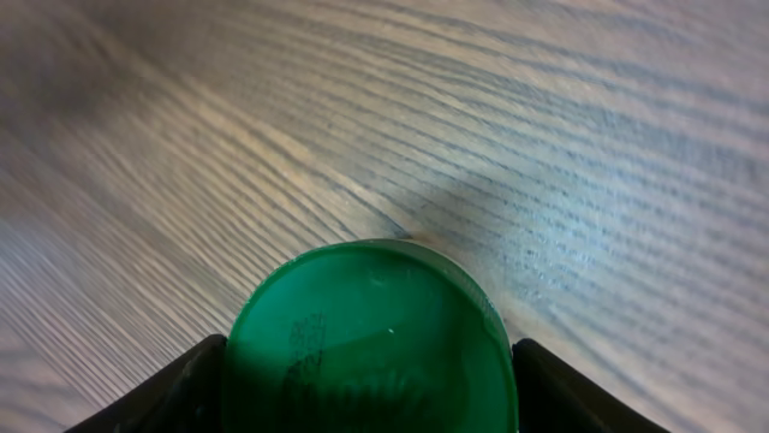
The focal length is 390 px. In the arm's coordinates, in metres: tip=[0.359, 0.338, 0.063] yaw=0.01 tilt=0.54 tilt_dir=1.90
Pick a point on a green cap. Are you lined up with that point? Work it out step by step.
Green cap: pixel (369, 350)
Spot straight below the gripper: (380, 358)
Error right in the image ≈ 0.002 m
Error up in the image ≈ 0.008 m
Image right, in the arm's axes = (cos(yaw), sin(yaw)) = (cos(0.01), sin(0.01)) = (1.000, 0.010)
Image up, in the arm's axes = (-sin(yaw), cos(yaw)) = (-0.010, 1.000)
Move = error right × image right + error up × image up = 0.002 × (1.000, 0.010) + 0.008 × (-0.010, 1.000) = (0.002, 0.008) m
New position = tip + move = (0.359, 0.338) + (0.002, 0.008) = (0.361, 0.346) m
Length of the move = √(0.002² + 0.008²) = 0.008 m
Lined up (within 0.02 m)? 0.008 < 0.02, so yes
